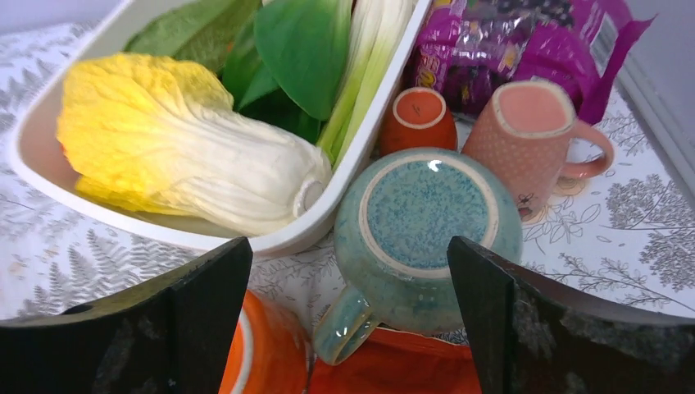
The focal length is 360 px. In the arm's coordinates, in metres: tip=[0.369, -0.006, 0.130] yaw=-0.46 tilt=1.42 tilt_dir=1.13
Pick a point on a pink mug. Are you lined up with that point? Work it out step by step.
Pink mug: at (527, 125)
Going straight down, the gripper lands at: (360, 274)
Offset right in the image ~ 0.097 m
Offset up in the image ~ 0.078 m
Image right, in the arm's axes = (cos(yaw), sin(yaw)) = (cos(-0.46), sin(-0.46)) = (0.896, -0.444)
Image up, in the arm's axes = (-sin(yaw), cos(yaw)) = (0.444, 0.896)
Move = offset right * image right + offset up * image up = 0.097 * (0.896, -0.444) + 0.078 * (0.444, 0.896) = (0.122, 0.027) m
New position = tip + move = (0.369, -0.006) + (0.122, 0.027) = (0.491, 0.021) m
Distance to move = sqrt(0.122**2 + 0.027**2) = 0.125 m
Lined up (within 0.02 m)? 0.125 >= 0.02, so no
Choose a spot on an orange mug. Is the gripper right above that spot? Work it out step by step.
Orange mug: at (418, 122)
Going straight down, the gripper lands at: (360, 274)
Offset right in the image ~ 0.040 m
Offset up in the image ~ 0.115 m
Image right, in the arm's axes = (cos(yaw), sin(yaw)) = (cos(-0.46), sin(-0.46)) = (0.896, -0.444)
Image up, in the arm's axes = (-sin(yaw), cos(yaw)) = (0.444, 0.896)
Move = offset right * image right + offset up * image up = 0.040 * (0.896, -0.444) + 0.115 * (0.444, 0.896) = (0.087, 0.085) m
New position = tip + move = (0.369, -0.006) + (0.087, 0.085) = (0.456, 0.079) m
Distance to move = sqrt(0.087**2 + 0.085**2) = 0.122 m
Lined up (within 0.02 m)? 0.122 >= 0.02, so no
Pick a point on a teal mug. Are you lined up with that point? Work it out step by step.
Teal mug: at (425, 197)
Going straight down, the gripper lands at: (360, 274)
Offset right in the image ~ 0.036 m
Offset up in the image ~ 0.038 m
Image right, in the arm's axes = (cos(yaw), sin(yaw)) = (cos(-0.46), sin(-0.46)) = (0.896, -0.444)
Image up, in the arm's axes = (-sin(yaw), cos(yaw)) = (0.444, 0.896)
Move = offset right * image right + offset up * image up = 0.036 * (0.896, -0.444) + 0.038 * (0.444, 0.896) = (0.049, 0.018) m
New position = tip + move = (0.369, -0.006) + (0.049, 0.018) = (0.418, 0.012) m
Distance to move = sqrt(0.049**2 + 0.018**2) = 0.052 m
Lined up (within 0.02 m)? 0.052 >= 0.02, so no
